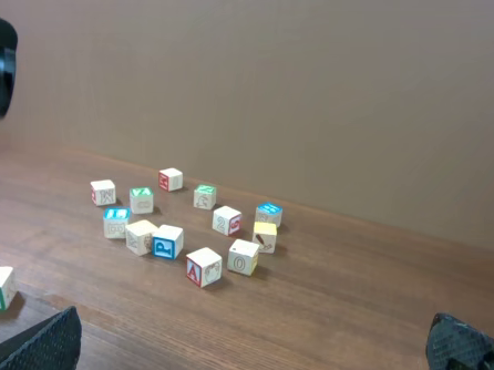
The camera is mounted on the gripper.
- The cream cube at (x=242, y=264) left of gripper?
- Yes.
- As the picture shows it, must the blue-edged cube at (x=167, y=237) be moved right or left so that it lines up with the unmoving gripper?
- Right.
- If we drive the gripper forward 36 centimeters, do the fingertips go past the point where they'd be even with the cream cube at (x=242, y=264)?
- Yes.
